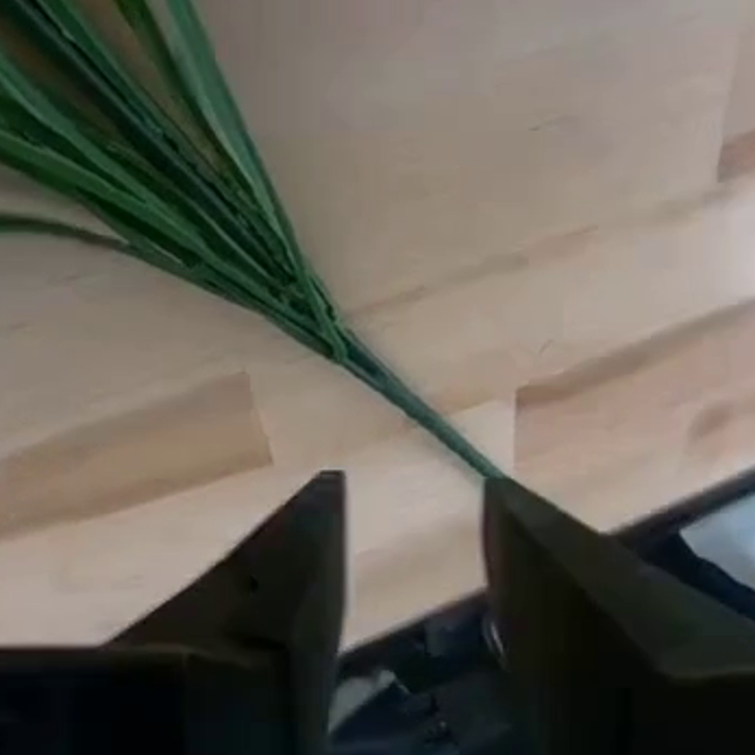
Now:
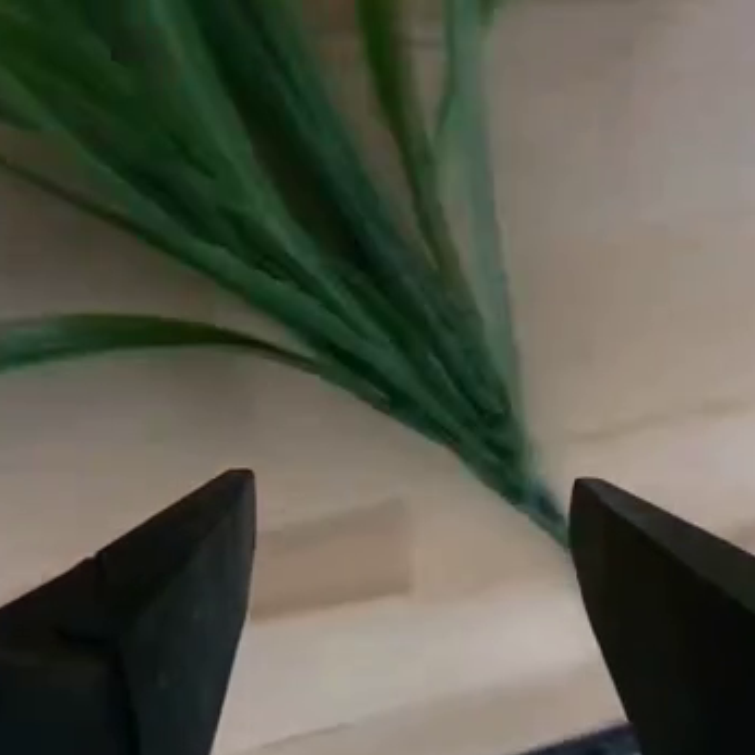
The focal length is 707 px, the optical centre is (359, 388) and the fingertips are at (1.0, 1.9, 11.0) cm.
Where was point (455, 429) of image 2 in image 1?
[257, 291]
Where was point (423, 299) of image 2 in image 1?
[179, 160]
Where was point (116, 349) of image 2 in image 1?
out of view
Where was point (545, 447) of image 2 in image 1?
[347, 309]
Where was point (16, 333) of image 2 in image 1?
out of view
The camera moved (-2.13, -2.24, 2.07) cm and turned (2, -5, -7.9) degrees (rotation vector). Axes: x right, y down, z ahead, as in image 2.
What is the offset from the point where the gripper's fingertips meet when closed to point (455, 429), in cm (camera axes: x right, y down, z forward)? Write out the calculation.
In image 1: (257, 291)
Lens distortion: small
Without the rotation = (257, 291) rotated by (-2, 5, 7.9) degrees = (332, 308)
Parallax in x = 332 − 455 = -123 px
Pixels from centre = 332 − 359 = -27 px
Depth = (focal length × move right − pixels from centre × move ahead) / parallax = (707 × (-2.13) − (-27) × 2.07) / (-123) = (-1505.91 − (-55.89)) / (-123) = -1450.02 / (-123) = 11.8 cm
Right of the camera = (x − centre x) × depth / focal length = (455 − 359) × 11.8 / 707 = 1.6 cm
Down from the camera = (y − centre y) × depth / focal length = (429 − 388) × 11.8 / 707 = 0.7 cm
Offset = (right, down, depth) − fingertips = (1.6, 0.7, 11.8) − (1.0, 1.9, 11.0) = (0.6, -1.2, 0.8) cm
Between the fingers? maybe
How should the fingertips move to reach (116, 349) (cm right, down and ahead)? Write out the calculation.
In image 1: out of view, so can't triangulate
Depth ≈ 10.0 cm
Right of the camera = (x − centre x) × depth / focal length = (116 − 359) × 10.0 / 707 = -3.4 cm
Down from the camera = (y − centre y) × depth / focal length = (349 − 388) × 10.0 / 707 = -0.6 cm
Offset = (right, down, depth) − fingertips = (-3.4, -0.6, 10.0) − (1.0, 1.9, 11.0) = (-4.4, -2.5, -1.0) cm
Between the fingers? no
